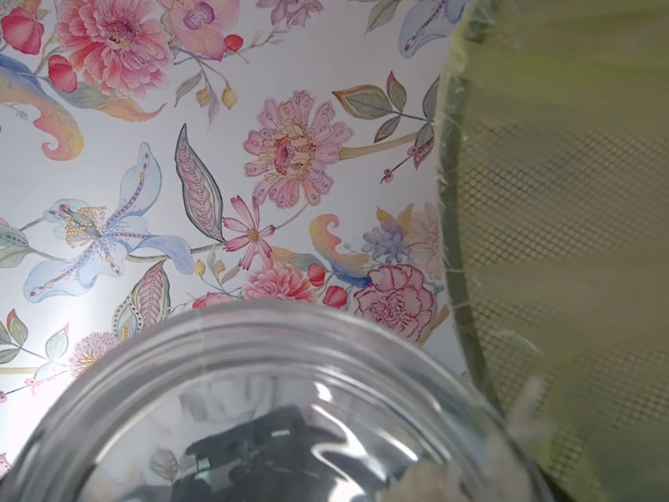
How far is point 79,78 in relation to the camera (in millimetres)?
495

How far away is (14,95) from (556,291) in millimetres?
572

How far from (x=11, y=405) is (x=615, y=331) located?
2.598 feet

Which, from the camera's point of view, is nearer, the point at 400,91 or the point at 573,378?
the point at 573,378

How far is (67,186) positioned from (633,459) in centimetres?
59.3

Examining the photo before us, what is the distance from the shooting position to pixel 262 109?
57.3cm

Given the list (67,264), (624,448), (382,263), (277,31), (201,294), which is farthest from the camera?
(382,263)

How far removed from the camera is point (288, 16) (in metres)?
0.532

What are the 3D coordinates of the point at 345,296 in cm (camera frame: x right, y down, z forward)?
(1.1, 6.3, 74.2)

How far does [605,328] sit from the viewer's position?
23.0 cm

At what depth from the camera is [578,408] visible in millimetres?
225

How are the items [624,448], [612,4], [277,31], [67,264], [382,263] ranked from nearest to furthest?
[612,4] → [624,448] → [277,31] → [67,264] → [382,263]

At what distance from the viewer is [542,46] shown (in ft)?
0.536

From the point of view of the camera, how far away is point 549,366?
23.0cm

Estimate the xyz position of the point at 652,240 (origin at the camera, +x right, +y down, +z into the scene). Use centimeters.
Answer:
(14.0, -0.6, 22.8)

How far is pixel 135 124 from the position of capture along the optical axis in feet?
1.763

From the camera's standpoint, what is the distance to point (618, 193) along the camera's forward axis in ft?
0.726

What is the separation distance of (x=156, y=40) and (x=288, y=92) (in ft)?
0.565

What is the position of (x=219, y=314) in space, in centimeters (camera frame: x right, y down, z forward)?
(-2.0, 1.0, 7.6)

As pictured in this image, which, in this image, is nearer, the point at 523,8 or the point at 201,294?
the point at 523,8

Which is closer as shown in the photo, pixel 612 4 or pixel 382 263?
pixel 612 4

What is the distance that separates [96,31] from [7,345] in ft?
1.453

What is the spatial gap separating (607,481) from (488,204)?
11.3cm
